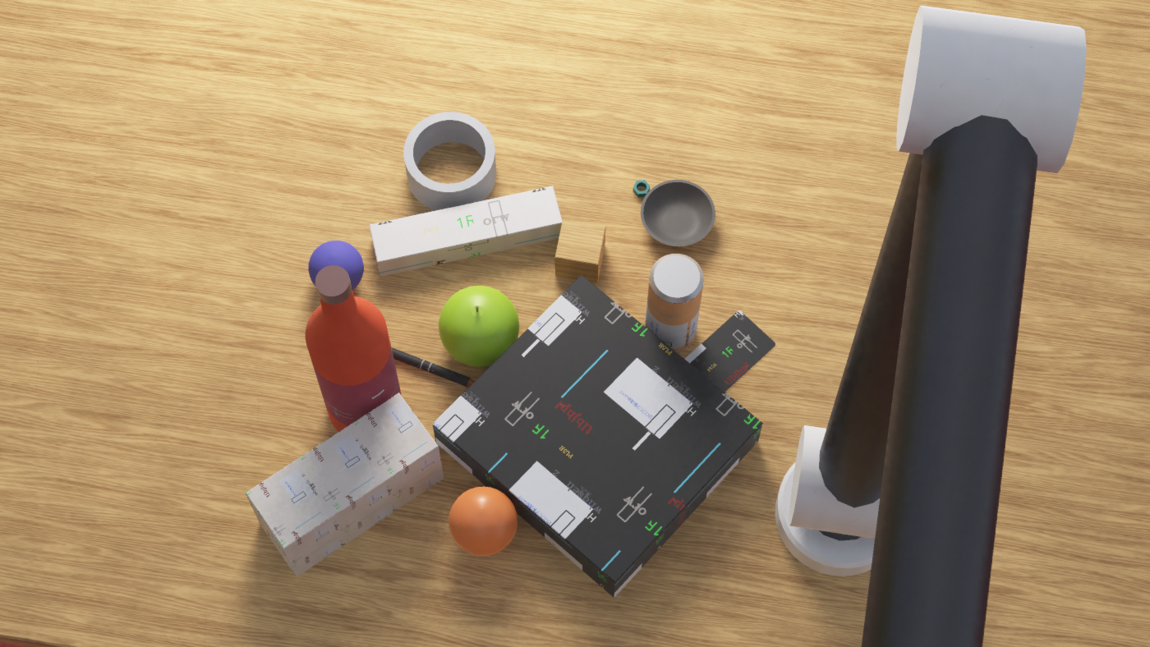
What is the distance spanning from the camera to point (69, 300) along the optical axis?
2.028m

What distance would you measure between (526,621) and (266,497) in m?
0.278

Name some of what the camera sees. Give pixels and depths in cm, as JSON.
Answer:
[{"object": "bowl", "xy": [678, 213], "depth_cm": 206.7}]

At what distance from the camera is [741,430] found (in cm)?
191.5

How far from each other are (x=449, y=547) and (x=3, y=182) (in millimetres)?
631

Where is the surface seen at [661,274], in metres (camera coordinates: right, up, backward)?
(0.084, 0.047, -1.894)

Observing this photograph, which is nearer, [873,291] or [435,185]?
[873,291]

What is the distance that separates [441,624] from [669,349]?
13.82 inches

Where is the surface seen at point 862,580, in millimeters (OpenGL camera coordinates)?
(281, -251, -1910)

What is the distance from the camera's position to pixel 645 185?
2080 millimetres

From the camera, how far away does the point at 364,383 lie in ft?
6.014

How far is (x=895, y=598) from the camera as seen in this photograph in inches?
46.91

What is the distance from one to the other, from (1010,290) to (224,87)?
3.744ft

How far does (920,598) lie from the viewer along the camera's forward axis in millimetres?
1184

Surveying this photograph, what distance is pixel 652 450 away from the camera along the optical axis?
75.08 inches

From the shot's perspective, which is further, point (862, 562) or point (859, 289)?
point (859, 289)

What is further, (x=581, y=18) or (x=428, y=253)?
(x=581, y=18)

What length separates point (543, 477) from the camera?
1.895 meters
